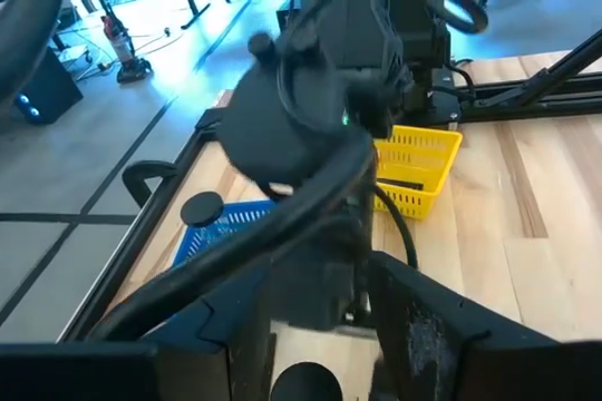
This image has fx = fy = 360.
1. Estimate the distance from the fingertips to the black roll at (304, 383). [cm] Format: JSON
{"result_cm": 15.3}
